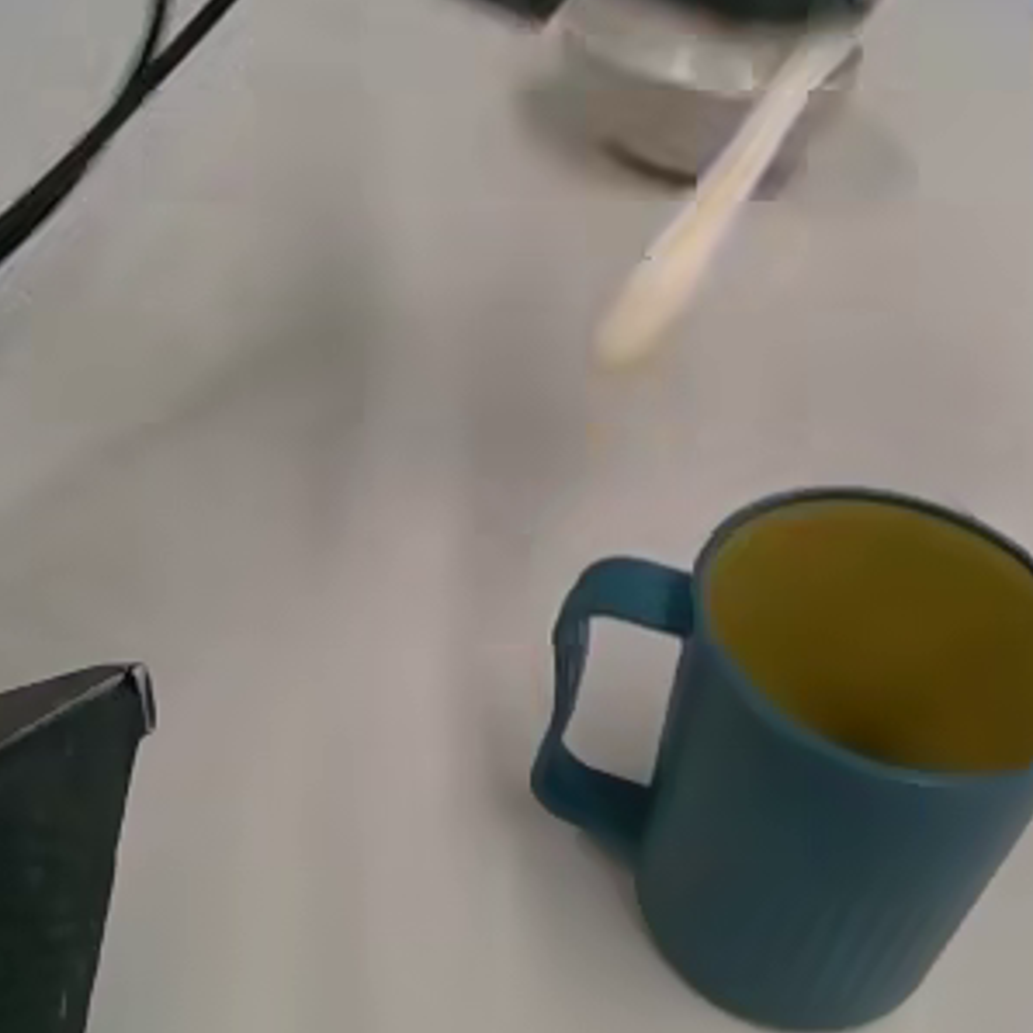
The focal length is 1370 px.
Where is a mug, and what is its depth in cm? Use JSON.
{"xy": [812, 760], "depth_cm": 23.3}
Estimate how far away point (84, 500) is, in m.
0.39
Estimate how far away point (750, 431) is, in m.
0.44
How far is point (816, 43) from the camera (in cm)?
31.2
